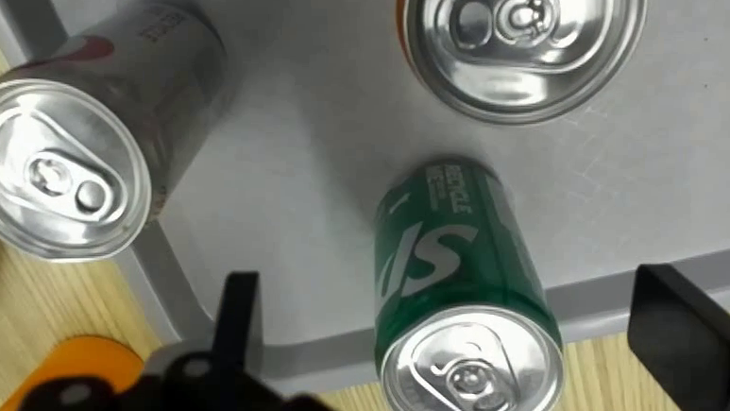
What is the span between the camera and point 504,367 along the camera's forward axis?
0.676 feet

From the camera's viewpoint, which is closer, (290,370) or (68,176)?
(68,176)

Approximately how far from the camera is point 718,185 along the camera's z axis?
11.49 inches

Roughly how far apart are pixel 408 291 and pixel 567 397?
17.3cm

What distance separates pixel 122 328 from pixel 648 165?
9.98 inches

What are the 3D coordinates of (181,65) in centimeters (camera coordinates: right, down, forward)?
(-5.9, -4.5, 21.9)

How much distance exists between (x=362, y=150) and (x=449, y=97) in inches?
4.67

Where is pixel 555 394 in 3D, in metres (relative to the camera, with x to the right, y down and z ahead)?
(0.057, 0.057, 0.210)

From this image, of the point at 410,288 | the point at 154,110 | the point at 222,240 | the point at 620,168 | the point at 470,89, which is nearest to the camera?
the point at 470,89

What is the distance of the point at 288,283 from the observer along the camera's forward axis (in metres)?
0.32

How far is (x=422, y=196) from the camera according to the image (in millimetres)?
261

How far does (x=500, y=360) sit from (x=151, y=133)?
0.390 ft

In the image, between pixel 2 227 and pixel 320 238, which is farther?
pixel 320 238

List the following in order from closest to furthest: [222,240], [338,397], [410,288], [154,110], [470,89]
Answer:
[470,89] < [154,110] < [410,288] < [222,240] < [338,397]

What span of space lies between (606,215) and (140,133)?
0.20m

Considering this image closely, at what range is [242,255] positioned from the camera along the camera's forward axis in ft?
1.03

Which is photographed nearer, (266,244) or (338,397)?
(266,244)

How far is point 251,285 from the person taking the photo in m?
0.14

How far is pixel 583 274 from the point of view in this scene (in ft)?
1.03

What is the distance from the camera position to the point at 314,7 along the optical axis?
262mm

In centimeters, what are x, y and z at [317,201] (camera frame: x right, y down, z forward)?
(-2.1, -0.2, 30.0)

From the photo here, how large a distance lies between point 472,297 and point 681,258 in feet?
0.50

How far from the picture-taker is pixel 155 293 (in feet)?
1.01
